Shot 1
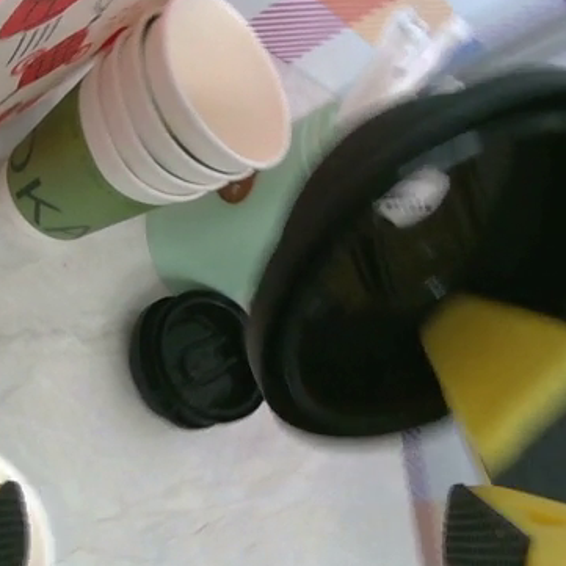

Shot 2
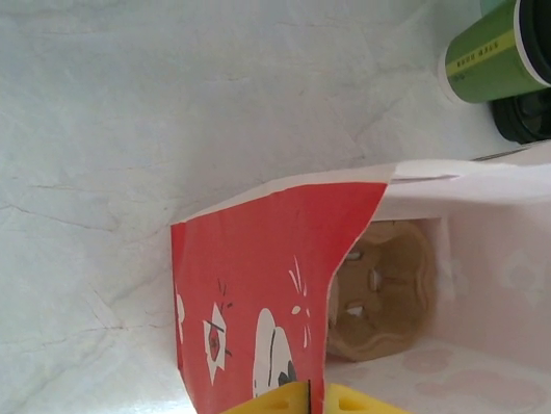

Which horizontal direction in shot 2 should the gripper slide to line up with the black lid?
right

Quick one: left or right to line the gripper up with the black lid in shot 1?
left

